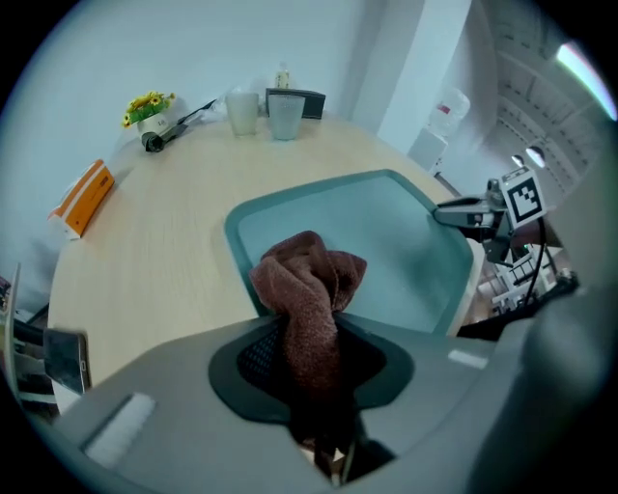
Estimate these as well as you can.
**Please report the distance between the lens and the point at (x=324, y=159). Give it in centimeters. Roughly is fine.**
around 27 cm

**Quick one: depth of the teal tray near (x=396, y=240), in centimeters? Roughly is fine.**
around 18 cm

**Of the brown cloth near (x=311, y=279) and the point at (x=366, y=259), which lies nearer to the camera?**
the brown cloth near (x=311, y=279)

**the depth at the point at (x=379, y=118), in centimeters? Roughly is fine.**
around 68 cm

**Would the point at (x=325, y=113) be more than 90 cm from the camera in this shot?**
nope

